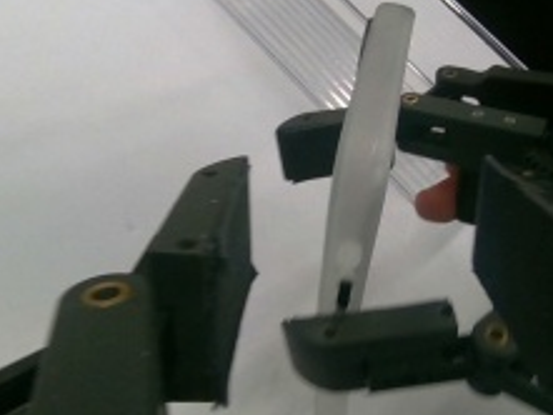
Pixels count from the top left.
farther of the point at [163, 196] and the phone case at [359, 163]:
The point at [163, 196]
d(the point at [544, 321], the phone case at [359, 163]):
7cm
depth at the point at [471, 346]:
13cm
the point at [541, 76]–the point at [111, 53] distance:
24cm
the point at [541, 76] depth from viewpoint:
18cm
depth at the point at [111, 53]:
32cm
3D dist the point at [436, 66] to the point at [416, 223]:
17cm
